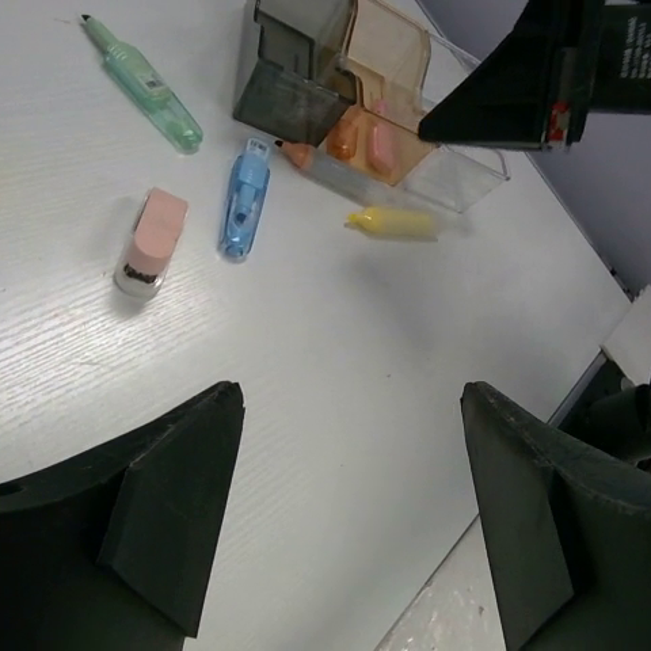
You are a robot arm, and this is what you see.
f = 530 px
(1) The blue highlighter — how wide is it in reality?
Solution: 2.4 cm
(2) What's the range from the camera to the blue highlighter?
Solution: 37.8 cm
